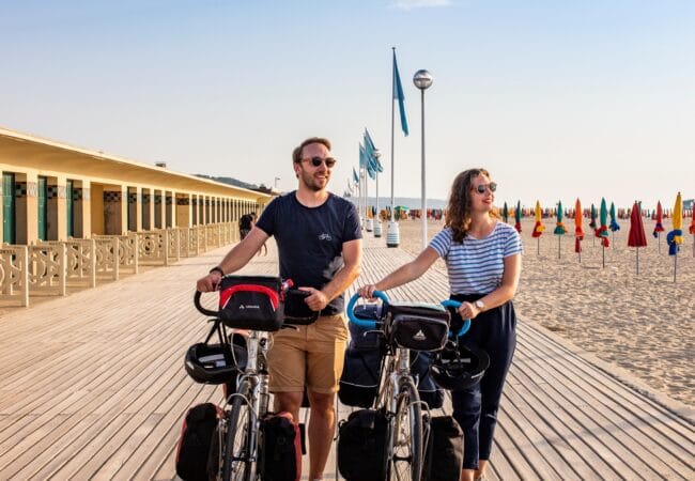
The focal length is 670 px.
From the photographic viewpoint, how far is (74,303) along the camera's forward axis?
1098cm

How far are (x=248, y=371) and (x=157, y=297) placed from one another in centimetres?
953

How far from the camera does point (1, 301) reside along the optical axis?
35.9 feet

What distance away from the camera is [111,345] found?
7430mm

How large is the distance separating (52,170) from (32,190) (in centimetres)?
107

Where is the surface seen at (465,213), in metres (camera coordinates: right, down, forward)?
(0.57, -0.13, 3.28)

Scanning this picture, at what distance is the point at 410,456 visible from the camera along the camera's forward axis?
2660mm

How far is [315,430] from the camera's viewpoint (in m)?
3.25

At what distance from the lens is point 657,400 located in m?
5.23

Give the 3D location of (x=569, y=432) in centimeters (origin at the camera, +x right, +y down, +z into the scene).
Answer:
(145, 126, 441)

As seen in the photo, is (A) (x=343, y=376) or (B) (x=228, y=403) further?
(A) (x=343, y=376)

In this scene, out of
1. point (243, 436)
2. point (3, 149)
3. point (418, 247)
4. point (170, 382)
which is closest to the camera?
point (243, 436)

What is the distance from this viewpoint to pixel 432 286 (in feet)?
43.9

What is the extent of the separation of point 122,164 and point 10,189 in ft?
10.9

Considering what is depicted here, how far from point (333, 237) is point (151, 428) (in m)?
2.22

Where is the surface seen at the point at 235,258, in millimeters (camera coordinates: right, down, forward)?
(-526, 83, 3178)

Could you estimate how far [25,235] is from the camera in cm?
1341

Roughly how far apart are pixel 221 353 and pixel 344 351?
632 millimetres

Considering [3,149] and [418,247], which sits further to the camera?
[418,247]

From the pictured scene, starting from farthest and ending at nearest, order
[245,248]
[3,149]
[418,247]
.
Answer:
[418,247] → [3,149] → [245,248]

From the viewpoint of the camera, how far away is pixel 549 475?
3.66 m

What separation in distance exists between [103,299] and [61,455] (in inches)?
311

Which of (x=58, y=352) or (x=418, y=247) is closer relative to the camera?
(x=58, y=352)
